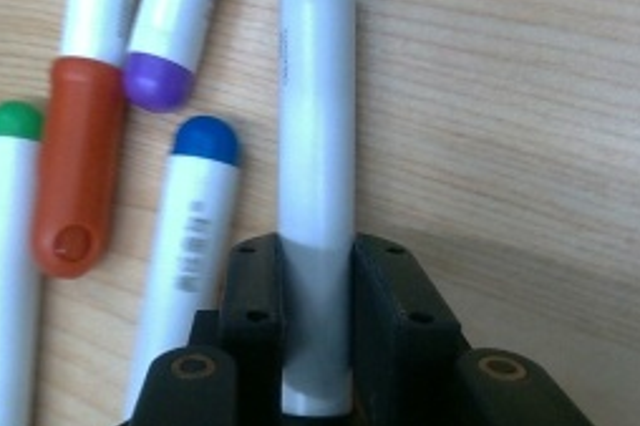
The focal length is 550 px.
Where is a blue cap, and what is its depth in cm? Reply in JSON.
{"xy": [205, 139], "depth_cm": 11.1}
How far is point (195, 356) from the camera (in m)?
0.07
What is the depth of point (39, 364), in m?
0.13
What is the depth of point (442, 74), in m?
0.11
